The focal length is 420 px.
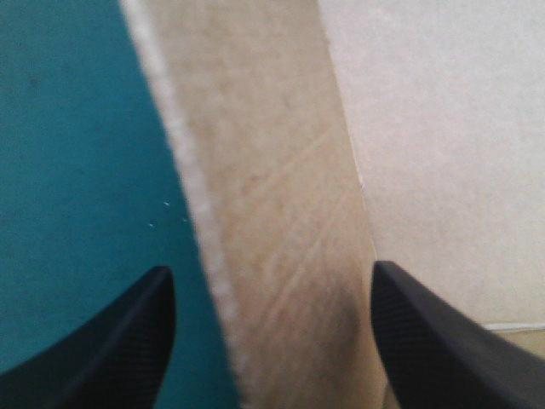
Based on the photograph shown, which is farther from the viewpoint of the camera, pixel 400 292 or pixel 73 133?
pixel 73 133

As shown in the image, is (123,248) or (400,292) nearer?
(400,292)

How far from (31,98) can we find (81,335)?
0.14m

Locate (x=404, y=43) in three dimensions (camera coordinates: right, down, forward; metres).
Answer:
(0.047, -0.049, 0.147)

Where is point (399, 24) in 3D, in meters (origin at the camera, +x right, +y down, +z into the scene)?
(0.045, -0.055, 0.146)

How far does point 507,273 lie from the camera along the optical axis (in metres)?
0.15

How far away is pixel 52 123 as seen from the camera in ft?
0.62

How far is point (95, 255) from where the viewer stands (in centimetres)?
20.0

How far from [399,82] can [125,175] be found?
12.0 cm

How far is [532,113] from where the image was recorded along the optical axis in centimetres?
14.1

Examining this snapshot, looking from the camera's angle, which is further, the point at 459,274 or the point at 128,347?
the point at 459,274

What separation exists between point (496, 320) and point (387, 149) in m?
0.08

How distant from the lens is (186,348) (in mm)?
199

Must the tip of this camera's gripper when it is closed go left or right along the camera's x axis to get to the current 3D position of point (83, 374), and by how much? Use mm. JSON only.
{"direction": "left", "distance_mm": 31}

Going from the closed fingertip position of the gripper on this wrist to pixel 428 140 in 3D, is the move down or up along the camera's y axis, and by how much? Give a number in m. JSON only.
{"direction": "up", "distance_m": 0.047}

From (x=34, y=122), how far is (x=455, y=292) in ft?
0.63

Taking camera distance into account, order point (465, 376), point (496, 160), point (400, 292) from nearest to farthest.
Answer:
point (465, 376)
point (400, 292)
point (496, 160)

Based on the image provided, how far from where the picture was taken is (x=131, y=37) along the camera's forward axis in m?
0.17

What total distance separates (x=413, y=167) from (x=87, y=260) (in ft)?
0.50

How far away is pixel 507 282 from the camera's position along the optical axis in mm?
156

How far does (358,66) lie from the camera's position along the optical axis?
5.98 inches

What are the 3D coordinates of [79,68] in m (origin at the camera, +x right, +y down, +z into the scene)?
(-0.080, -0.049, 0.180)

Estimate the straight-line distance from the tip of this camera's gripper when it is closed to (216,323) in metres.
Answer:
0.08

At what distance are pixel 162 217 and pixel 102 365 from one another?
0.380ft

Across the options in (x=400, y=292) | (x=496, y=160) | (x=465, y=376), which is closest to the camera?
(x=465, y=376)

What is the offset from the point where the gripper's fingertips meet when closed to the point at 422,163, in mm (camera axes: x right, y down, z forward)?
(54, -39, 34)

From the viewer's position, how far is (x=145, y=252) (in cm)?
19.3
